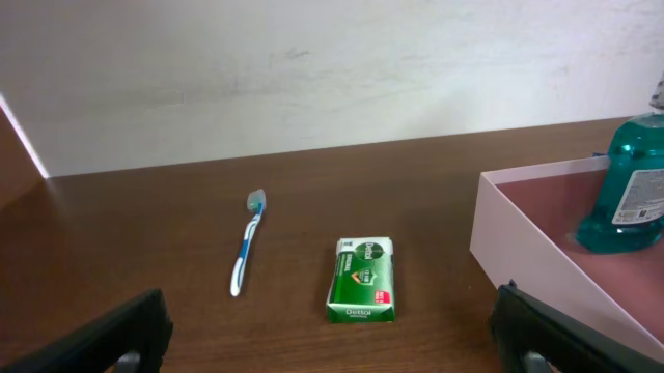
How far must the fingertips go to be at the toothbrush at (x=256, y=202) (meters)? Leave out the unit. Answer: 0.381
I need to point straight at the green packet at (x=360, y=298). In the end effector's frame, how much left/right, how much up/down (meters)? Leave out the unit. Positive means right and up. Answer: (0.023, -0.133)
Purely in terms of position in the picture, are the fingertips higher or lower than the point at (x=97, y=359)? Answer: higher
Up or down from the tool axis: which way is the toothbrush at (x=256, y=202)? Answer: down
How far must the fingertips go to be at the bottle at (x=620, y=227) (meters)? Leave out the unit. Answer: 0.335
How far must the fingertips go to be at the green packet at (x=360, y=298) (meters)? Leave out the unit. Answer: 0.194
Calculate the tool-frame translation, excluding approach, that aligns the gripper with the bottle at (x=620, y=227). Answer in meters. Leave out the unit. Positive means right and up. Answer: (0.262, -0.094)
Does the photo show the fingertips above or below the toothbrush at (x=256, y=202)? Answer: below
